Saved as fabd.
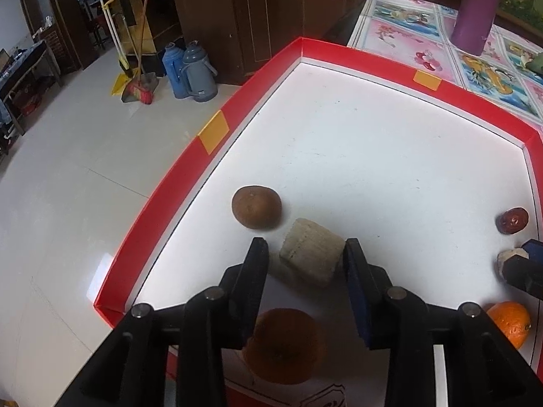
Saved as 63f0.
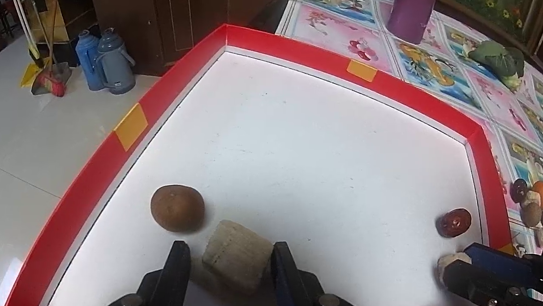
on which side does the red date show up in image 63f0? right
